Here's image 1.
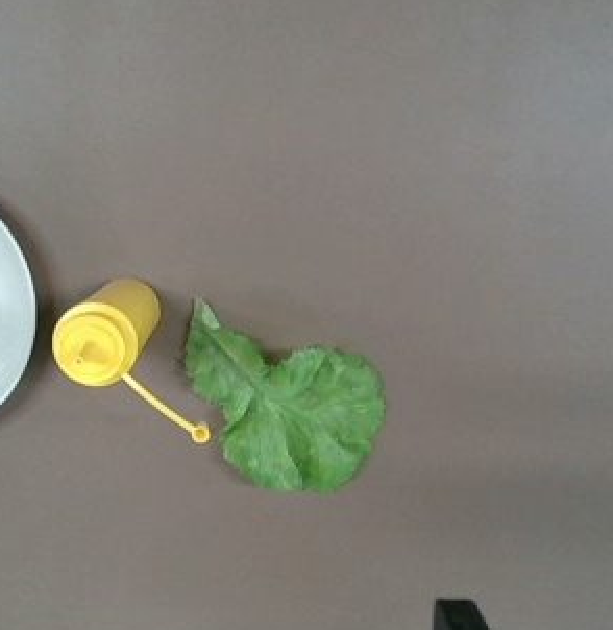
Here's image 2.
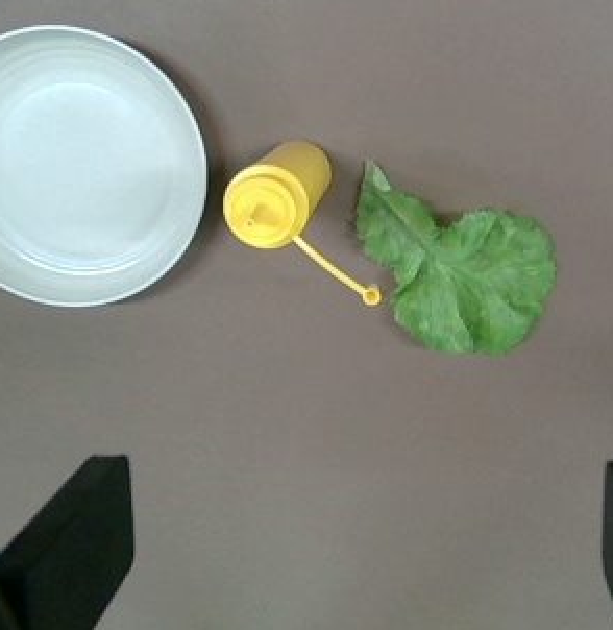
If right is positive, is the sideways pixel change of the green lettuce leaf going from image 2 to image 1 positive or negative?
Negative
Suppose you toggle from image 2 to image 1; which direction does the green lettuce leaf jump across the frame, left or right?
Left
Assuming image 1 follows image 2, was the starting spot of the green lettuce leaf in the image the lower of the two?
No
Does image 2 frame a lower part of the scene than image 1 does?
Yes
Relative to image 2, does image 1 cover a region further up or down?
Up
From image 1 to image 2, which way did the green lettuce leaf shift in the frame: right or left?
Right
